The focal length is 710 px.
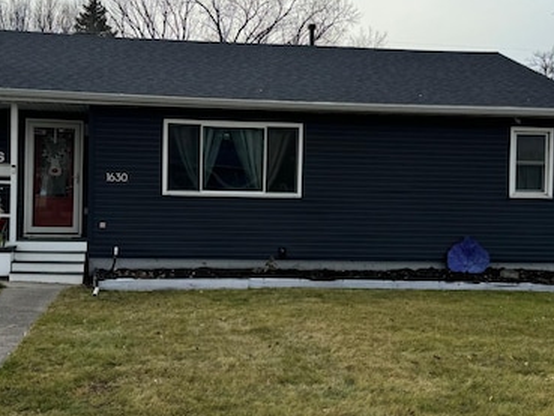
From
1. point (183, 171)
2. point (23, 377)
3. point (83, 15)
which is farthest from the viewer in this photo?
point (83, 15)

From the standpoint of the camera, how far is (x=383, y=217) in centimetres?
1188

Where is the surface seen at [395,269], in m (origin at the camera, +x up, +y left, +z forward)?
(-1.03, -1.97, 11.87)

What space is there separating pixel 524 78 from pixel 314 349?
881 centimetres

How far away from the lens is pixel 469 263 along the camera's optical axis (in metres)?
11.9

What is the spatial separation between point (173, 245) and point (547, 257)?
634 centimetres

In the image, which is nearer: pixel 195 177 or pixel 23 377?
pixel 23 377

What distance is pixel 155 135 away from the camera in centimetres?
1120

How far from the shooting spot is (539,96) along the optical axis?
12.2 metres

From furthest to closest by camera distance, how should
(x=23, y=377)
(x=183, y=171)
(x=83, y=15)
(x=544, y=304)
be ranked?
(x=83, y=15) > (x=183, y=171) > (x=544, y=304) > (x=23, y=377)

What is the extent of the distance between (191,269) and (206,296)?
65.3 inches

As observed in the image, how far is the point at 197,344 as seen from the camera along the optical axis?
6.57m

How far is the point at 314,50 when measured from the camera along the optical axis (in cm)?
1453

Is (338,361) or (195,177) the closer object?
(338,361)

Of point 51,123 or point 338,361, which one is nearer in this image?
point 338,361

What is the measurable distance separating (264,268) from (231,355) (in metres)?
5.29

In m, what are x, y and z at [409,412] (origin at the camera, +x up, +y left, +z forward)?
(-1.33, -0.86, 4.64)

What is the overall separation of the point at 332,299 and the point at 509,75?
6517mm

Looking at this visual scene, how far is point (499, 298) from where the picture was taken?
1012 cm

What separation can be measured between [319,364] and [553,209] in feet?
25.5

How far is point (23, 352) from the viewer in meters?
6.05

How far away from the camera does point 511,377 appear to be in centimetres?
559

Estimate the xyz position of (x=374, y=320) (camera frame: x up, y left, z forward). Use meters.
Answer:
(-1.27, -1.09, 8.00)
